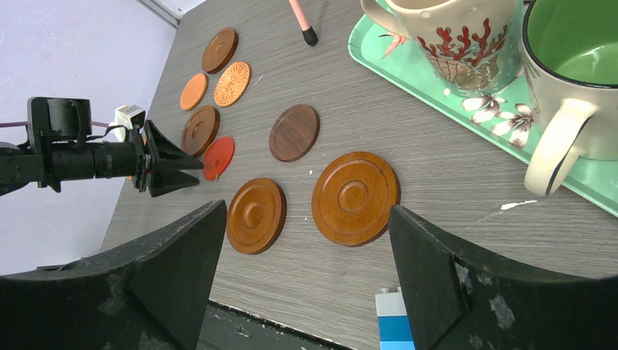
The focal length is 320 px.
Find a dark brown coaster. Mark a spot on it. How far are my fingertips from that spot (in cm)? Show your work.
Where the fingertips would meet: at (304, 211), depth ~ 14.9 cm
Dark brown coaster: at (294, 130), depth ~ 45.6 cm
Ahead = object depth - fingertip depth = 45.6 - 14.9 = 30.7 cm
Right of the fingertips ~ -2.0 cm
Down from the fingertips ~ -8.2 cm
Distance = sqrt(ahead**2 + right**2 + down**2) = sqrt(30.7**2 + (-2.0)**2 + (-8.2)**2) = 31.8 cm
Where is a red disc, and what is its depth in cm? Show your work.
Location: (219, 152)
Opposite edges: (204, 177), (231, 137)
Apparent size = sqrt((231 - 204)**2 + (177 - 137)**2) = 48 px
True size ~ 8.7 cm
Depth = focal length * true size / apparent size = 320 * 8.7 / 48 = 58.0 cm
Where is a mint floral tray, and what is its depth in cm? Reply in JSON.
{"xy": [496, 116], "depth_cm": 29.9}
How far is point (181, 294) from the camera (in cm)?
10.1
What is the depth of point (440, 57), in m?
0.27
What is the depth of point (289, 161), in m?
0.45
